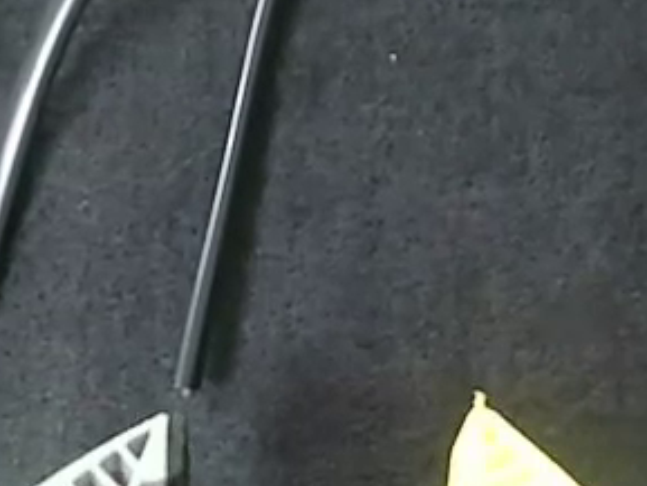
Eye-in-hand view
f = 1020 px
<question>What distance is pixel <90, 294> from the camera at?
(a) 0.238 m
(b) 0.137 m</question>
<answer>b</answer>
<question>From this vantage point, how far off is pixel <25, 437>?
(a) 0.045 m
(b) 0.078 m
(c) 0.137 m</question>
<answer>c</answer>
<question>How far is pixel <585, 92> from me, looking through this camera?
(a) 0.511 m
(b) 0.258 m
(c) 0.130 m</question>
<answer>c</answer>
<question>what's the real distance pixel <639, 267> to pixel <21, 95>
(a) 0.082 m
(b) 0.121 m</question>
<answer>a</answer>
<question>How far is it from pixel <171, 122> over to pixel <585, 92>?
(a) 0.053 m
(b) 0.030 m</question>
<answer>a</answer>
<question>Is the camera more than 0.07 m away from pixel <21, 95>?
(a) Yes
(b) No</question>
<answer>a</answer>
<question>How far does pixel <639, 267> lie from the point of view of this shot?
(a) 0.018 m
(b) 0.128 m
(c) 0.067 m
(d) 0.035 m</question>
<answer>b</answer>
